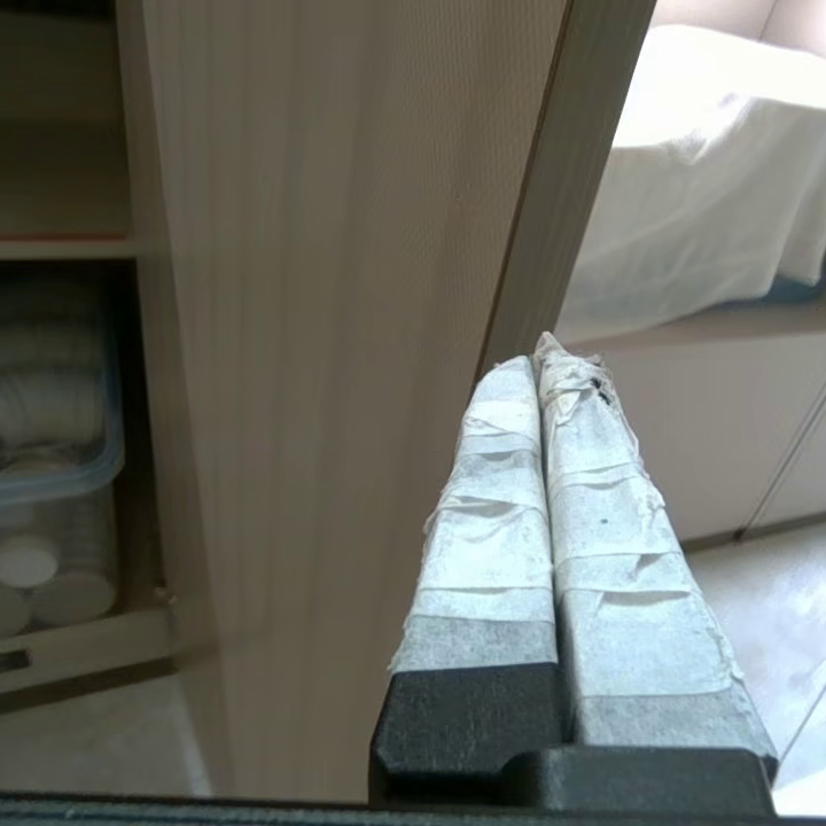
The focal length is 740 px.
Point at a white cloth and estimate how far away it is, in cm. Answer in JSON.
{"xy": [746, 113], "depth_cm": 80.7}
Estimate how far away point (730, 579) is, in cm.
122.5
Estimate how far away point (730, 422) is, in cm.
103.0
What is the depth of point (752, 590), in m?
1.213
